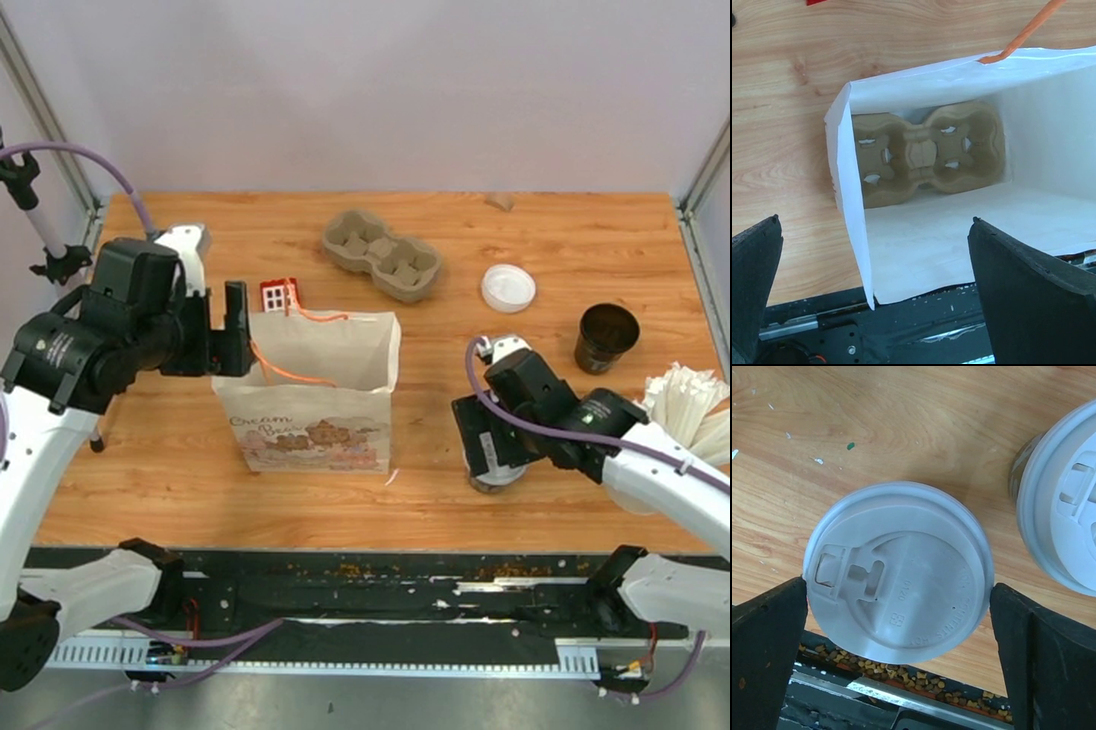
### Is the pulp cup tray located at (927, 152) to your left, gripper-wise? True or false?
false

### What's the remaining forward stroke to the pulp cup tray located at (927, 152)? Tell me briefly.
Roughly 8.4 inches ahead of the tips.

